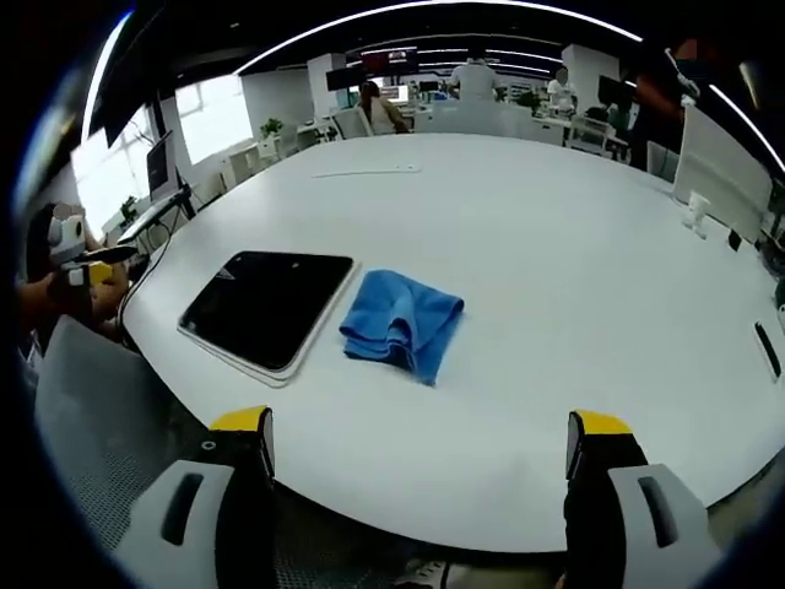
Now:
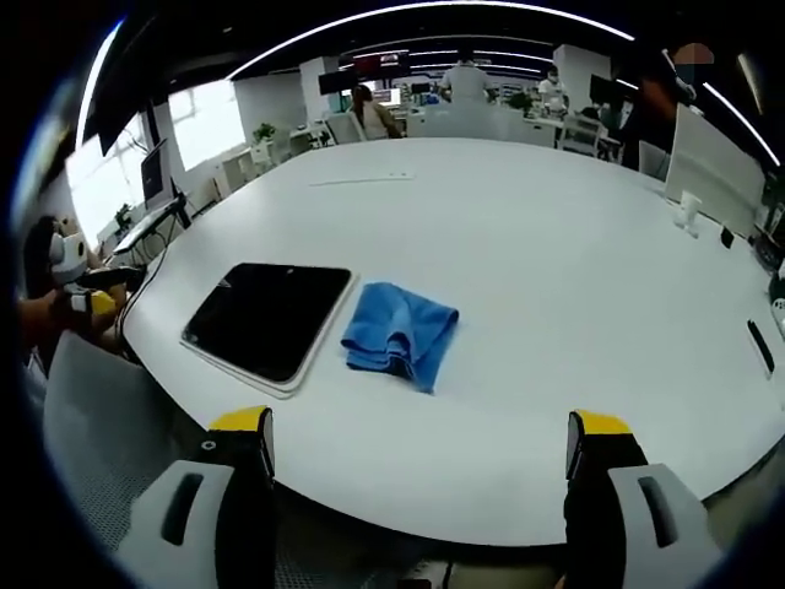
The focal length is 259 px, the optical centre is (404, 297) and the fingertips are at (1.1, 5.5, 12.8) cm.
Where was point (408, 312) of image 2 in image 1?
[410, 300]
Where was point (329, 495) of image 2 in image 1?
[327, 495]
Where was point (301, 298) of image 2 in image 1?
[301, 287]
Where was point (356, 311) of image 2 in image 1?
[356, 298]
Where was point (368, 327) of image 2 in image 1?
[368, 314]
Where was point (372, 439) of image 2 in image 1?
[368, 433]
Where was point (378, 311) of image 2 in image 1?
[379, 298]
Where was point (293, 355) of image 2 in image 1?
[291, 343]
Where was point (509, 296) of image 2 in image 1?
[516, 288]
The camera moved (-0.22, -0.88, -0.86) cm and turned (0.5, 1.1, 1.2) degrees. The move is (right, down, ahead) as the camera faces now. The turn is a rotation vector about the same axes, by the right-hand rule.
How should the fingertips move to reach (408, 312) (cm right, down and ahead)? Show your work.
Match in image 1: (410, 300)
Lens distortion: small
With the camera's turn undone = (410, 300) rotated by (-0.5, -1.1, -1.2) degrees = (405, 302)
Disparity in y = 302 − 312 = -10 px
Pixels from centre = 302 − 297 = 5 px
Depth = (focal length × move down − pixels from centre × move ahead) / disparity = (259 × (-0.88) − 5 × (-0.86)) / (-10) = (-227.92 − (-4.3)) / (-10) = -223.62 / (-10) = 22.4 cm
Right of the camera = (x − centre x) × depth / focal length = (408 − 404) × 22.4 / 259 = 0.3 cm
Down from the camera = (y − centre y) × depth / focal length = (312 − 297) × 22.4 / 259 = 1.3 cm
Offset = (right, down, depth) − fingertips = (0.3, 1.3, 22.4) − (1.1, 5.5, 12.8) = (-0.8, -4.2, 9.6) cm
Between the fingers? no
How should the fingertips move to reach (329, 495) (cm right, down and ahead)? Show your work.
Match in image 1: (327, 495)
Lens distortion: too large to triangulate
Estimated depth ≈ 13.5 cm
Right of the camera ≈ -5.2 cm
Down from the camera ≈ 13.7 cm
Offset = (right, down, depth) − fingertips = (-5.2, 13.7, 13.5) − (1.1, 5.5, 12.8) = (-6.3, 8.2, 0.7) cm
Between the fingers? no
